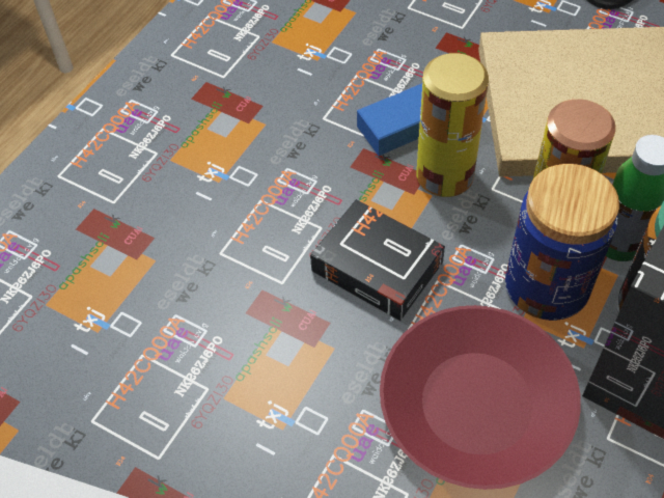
How far back from the lens is the jar located at (561, 241)?
Answer: about 26.6 inches
Which of the block located at (391, 120) and the point at (431, 332) is at the greater distance from the camera?
Answer: the block located at (391, 120)
Camera distance of the point at (548, 413)?
Answer: about 28.0 inches
I need to know if the box located at (378, 258) is closer than 21 inches to the camera. (yes/no)
Answer: no
how far is the jar located at (561, 241) from the box located at (378, 258) in real life
Answer: about 6.5 inches
